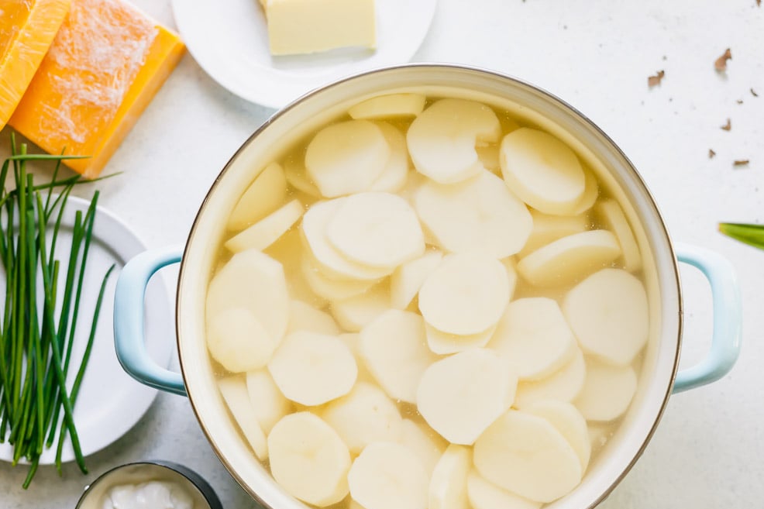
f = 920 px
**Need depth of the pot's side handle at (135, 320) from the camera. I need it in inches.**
18.4

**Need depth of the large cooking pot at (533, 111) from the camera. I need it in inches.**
19.1

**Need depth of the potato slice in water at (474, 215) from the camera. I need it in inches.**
19.4

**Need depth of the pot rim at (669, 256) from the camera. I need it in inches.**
18.1

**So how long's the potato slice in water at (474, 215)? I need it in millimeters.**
65

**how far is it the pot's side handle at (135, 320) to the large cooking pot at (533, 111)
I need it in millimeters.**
233

